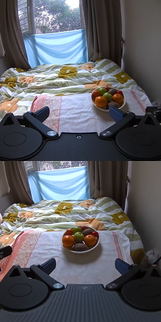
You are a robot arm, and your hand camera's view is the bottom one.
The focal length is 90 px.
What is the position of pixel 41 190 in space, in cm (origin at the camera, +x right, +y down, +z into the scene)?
(-76.9, -96.8, 147.6)

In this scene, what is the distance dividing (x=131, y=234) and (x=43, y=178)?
66.13 inches

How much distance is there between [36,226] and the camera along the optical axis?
0.97 metres

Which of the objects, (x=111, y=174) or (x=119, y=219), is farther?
(x=111, y=174)

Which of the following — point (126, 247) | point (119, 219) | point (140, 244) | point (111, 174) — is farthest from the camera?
point (111, 174)

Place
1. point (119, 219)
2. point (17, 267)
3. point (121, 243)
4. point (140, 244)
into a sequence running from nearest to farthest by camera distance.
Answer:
point (17, 267) → point (121, 243) → point (140, 244) → point (119, 219)

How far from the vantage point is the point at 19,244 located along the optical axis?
1.674 feet

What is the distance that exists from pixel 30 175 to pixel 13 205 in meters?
0.67

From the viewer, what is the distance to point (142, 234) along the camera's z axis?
93.1 centimetres

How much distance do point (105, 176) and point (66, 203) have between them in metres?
0.69

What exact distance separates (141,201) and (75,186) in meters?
1.13

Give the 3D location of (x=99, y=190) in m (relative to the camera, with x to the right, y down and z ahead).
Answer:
(0.270, -0.748, 1.178)

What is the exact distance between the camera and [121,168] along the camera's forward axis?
973mm

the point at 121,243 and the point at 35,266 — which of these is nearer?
the point at 35,266

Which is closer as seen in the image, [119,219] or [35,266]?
[35,266]

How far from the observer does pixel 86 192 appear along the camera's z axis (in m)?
1.49

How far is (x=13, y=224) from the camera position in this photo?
100.2cm

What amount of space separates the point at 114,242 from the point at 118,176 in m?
1.22

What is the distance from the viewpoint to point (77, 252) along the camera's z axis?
403mm

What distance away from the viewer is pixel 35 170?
118.6 cm

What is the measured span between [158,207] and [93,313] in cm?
97.0

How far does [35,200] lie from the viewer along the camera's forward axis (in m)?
1.61

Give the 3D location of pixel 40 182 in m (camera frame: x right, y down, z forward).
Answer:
(-0.771, -1.091, 1.367)
